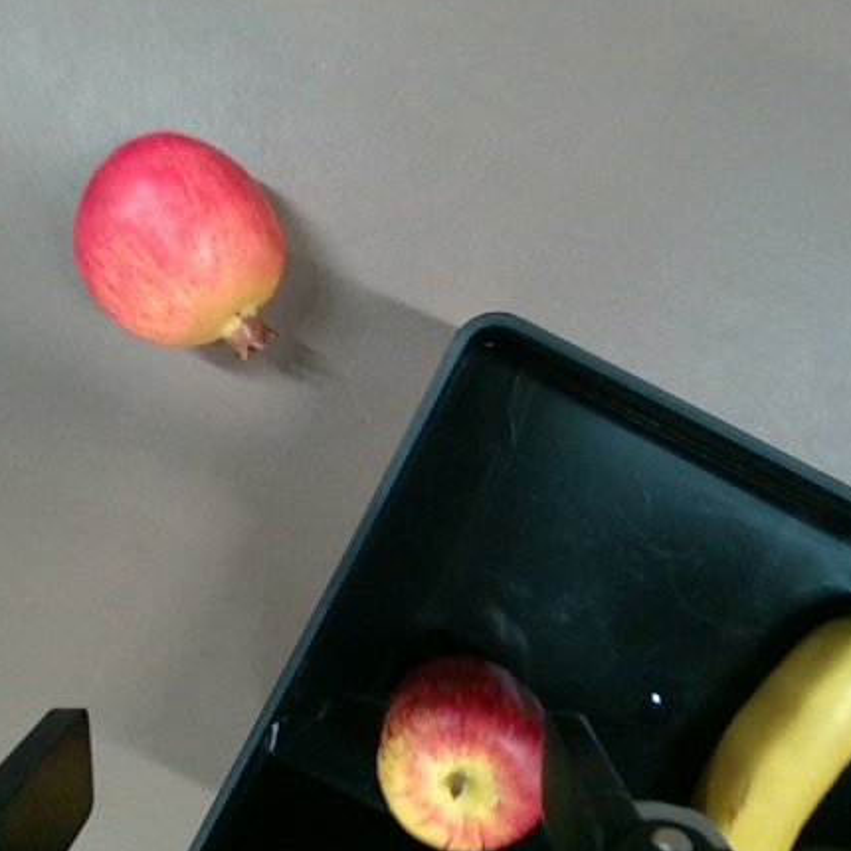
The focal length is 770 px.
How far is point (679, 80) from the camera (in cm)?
30.2
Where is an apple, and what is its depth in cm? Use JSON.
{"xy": [464, 753], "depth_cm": 29.1}
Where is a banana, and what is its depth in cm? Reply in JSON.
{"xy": [806, 729], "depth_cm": 30.3}
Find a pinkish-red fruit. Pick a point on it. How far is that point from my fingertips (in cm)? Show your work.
Where the fingertips would meet: pixel (316, 753), depth: about 16.4 cm
Pinkish-red fruit: pixel (179, 238), depth: about 26.2 cm
Ahead = object depth - fingertip depth = 26.2 - 16.4 = 9.8 cm
Right of the fingertips: about -5.3 cm
Down from the fingertips: about -13.9 cm
Straight-line distance = sqrt(ahead^2 + right^2 + down^2) = sqrt(9.8^2 + (-5.3)^2 + (-13.9)^2) = 17.8 cm
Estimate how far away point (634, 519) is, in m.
0.335
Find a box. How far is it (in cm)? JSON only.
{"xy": [675, 557], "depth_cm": 33.6}
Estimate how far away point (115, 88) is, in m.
0.324
